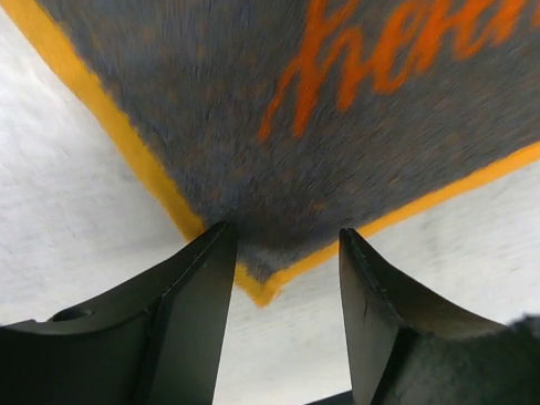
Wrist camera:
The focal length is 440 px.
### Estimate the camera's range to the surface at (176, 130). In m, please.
0.13 metres

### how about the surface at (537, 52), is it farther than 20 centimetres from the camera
no

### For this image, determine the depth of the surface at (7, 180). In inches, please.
5 inches

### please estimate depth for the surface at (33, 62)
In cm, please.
11 centimetres

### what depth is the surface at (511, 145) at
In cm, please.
16 centimetres

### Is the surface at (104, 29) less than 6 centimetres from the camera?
no

